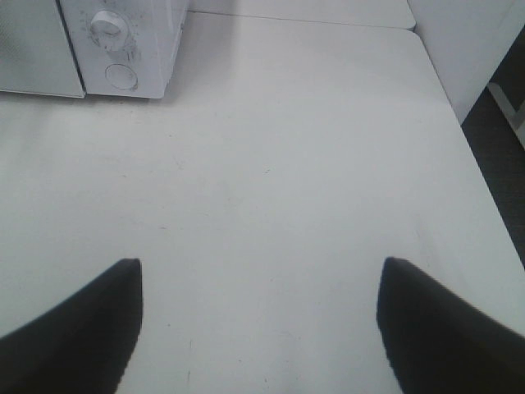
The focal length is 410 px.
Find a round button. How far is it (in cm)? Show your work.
Position in the image: (120, 75)
Edge pixels: (106, 76), (136, 76)
Span in pixels = 136 − 106 = 30 px
True span ≈ 3.6 cm
Distance = focal length × true span / span in pixels = 410 × 3.6 / 30 = 49.2 cm
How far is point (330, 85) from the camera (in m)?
0.589
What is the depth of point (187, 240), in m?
0.405
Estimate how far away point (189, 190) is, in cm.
44.5
